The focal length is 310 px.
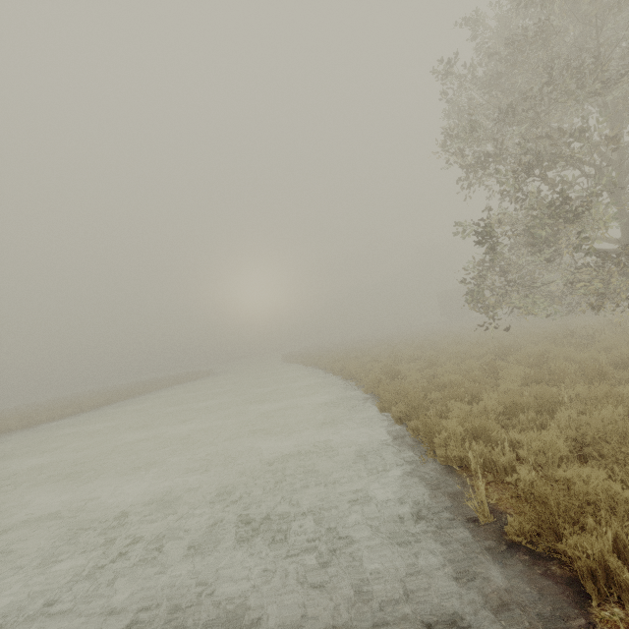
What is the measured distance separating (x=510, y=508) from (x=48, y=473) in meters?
12.4

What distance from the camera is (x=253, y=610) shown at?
319 cm

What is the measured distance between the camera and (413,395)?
297 inches

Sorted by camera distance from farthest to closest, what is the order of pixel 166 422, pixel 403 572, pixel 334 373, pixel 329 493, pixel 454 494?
1. pixel 334 373
2. pixel 166 422
3. pixel 329 493
4. pixel 454 494
5. pixel 403 572

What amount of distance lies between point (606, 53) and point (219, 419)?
1986 cm

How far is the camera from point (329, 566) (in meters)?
3.60

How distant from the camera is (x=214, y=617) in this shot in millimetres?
3182

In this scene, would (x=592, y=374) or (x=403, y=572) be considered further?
(x=592, y=374)

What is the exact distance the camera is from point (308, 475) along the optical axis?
20.4 ft

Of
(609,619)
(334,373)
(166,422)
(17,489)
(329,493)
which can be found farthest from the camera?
(334,373)

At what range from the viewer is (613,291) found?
8406 mm

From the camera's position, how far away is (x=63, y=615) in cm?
361

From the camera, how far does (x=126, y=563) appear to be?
4.39 meters

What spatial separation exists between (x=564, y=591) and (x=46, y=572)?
21.1 feet

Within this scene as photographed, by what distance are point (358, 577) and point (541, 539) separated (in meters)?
1.86

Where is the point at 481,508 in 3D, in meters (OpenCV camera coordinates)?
(2.10, 2.45, 3.97)

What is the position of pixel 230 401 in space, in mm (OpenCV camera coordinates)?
(-4667, 4831, 17469)

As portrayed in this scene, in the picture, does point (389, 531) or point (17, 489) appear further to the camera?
point (17, 489)

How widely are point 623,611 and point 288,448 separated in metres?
6.52

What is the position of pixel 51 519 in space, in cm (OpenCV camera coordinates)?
(-531, 414, 635)

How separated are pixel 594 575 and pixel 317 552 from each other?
2.71 meters

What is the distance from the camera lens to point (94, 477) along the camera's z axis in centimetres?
856
